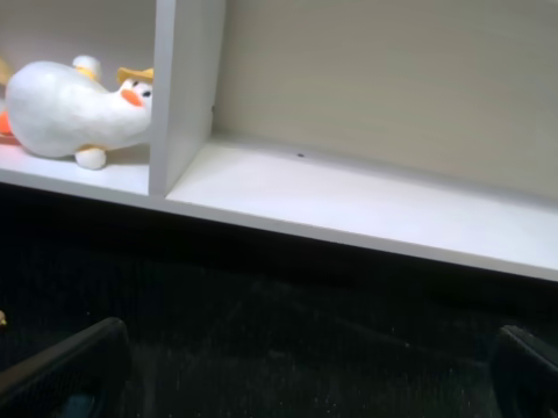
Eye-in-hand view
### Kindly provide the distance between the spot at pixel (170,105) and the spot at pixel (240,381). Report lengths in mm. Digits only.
206

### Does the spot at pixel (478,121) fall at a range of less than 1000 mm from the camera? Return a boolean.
True

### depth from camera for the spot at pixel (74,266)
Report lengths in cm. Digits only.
36.6

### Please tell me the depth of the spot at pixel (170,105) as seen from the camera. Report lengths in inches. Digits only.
11.0

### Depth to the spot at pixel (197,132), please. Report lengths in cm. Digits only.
38.1

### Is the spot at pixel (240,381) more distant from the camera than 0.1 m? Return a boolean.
True

